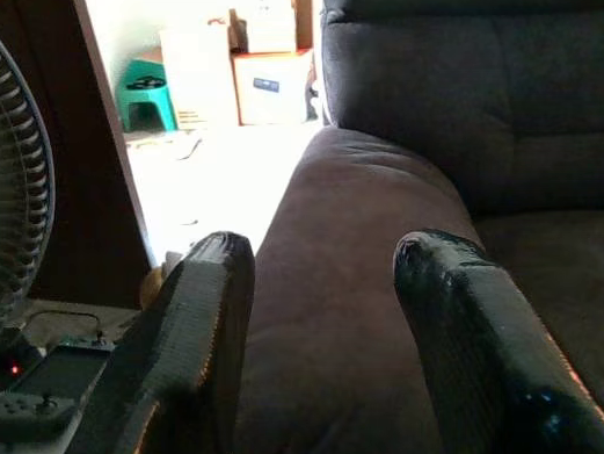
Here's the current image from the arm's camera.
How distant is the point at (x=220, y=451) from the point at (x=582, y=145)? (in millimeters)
approximately 851mm
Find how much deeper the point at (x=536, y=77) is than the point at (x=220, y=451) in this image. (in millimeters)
approximately 659mm
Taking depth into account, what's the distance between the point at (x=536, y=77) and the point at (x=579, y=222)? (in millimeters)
approximately 241mm
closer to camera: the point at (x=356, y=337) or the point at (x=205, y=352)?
the point at (x=205, y=352)
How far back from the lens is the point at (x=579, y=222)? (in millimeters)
approximately 749mm
